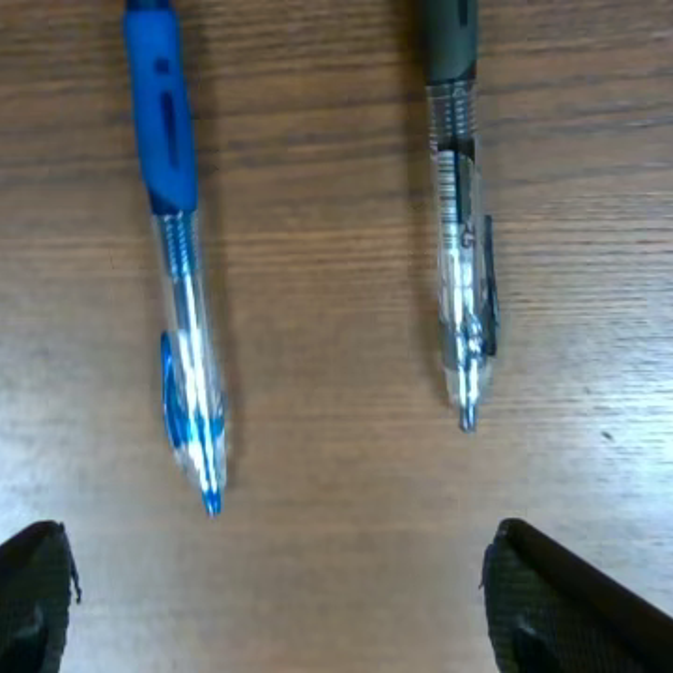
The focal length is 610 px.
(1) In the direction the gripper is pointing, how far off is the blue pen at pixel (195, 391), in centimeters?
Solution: ~6.5 cm.
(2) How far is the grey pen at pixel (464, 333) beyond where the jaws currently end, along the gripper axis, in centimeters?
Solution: ~6.5 cm.
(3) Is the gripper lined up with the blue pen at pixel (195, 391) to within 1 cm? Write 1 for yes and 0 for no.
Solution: 0
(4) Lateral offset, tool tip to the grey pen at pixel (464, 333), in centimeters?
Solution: 4.4 cm right.
